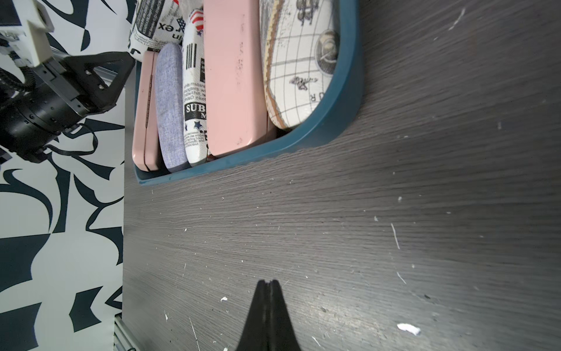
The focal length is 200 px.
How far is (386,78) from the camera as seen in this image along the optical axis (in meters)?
0.149

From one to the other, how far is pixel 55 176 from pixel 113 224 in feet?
0.646

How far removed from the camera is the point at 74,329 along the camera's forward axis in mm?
568

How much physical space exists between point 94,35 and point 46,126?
41.4 cm

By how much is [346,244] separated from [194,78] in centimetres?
20.2

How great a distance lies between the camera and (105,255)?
0.631m

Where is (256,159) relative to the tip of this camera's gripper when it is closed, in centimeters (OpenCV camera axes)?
(-1.1, -6.2, 4.3)

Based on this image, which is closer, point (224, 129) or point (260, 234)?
point (224, 129)

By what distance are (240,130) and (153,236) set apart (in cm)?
41.9

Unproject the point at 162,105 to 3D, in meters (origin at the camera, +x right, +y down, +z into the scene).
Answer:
(-0.141, -0.088, 0.258)

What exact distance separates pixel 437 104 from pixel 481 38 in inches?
1.49

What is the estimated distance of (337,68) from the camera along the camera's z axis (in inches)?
3.92

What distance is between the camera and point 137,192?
54.7 centimetres

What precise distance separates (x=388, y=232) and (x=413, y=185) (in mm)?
36

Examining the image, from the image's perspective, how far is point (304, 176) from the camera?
0.635 feet

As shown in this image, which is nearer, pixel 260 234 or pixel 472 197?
pixel 472 197

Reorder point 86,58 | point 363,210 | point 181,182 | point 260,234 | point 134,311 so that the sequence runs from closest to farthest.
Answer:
point 363,210, point 260,234, point 86,58, point 181,182, point 134,311

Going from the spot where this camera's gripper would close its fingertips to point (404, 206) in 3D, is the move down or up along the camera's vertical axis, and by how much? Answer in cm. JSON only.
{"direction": "up", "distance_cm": 3.1}

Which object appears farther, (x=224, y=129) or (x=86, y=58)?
(x=86, y=58)

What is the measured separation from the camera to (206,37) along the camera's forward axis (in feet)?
0.607

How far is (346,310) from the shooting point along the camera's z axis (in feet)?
0.529

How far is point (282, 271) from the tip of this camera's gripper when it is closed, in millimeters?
120

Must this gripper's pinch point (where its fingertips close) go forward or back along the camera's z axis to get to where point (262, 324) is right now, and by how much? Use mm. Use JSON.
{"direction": "back", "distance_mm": 29}

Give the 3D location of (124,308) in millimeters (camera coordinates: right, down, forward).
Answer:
(-444, 371, 597)

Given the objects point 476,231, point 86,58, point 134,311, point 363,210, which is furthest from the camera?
point 134,311

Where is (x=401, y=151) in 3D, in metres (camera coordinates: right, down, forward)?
(0.095, -0.017, 0.140)

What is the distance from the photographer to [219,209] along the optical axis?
28.8cm
